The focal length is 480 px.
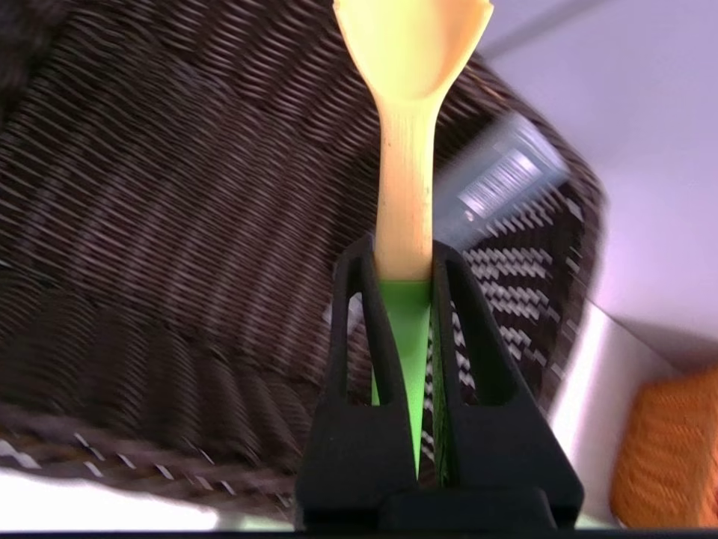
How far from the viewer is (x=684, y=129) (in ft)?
0.694

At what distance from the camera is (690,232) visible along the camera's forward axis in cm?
27.6

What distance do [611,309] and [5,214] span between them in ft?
1.420

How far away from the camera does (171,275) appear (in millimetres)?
236

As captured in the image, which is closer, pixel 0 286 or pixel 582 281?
pixel 0 286

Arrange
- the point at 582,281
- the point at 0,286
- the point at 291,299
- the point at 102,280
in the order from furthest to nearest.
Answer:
the point at 291,299 → the point at 582,281 → the point at 102,280 → the point at 0,286

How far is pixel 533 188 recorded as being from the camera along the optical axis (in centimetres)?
22.7

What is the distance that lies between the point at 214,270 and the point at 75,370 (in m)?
0.091

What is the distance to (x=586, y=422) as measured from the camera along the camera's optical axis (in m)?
0.419

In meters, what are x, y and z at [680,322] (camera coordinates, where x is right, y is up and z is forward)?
(0.259, -0.043, 0.387)

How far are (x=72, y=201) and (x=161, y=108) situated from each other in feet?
0.201

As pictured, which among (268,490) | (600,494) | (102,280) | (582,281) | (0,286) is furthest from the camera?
(600,494)

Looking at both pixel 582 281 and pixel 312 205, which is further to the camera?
pixel 312 205

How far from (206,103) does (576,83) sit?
0.586 feet

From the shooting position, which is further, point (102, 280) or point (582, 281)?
point (582, 281)

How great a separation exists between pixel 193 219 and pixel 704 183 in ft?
0.840

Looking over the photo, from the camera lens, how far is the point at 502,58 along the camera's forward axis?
211 mm

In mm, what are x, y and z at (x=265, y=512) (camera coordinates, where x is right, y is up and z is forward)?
(-32, -83, 164)

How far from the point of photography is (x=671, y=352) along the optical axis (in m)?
0.450

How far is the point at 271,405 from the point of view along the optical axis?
0.219m

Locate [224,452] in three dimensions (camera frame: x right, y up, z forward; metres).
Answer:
(-0.046, -0.062, 0.165)

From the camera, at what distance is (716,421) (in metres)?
0.365

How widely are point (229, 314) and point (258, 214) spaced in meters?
0.055
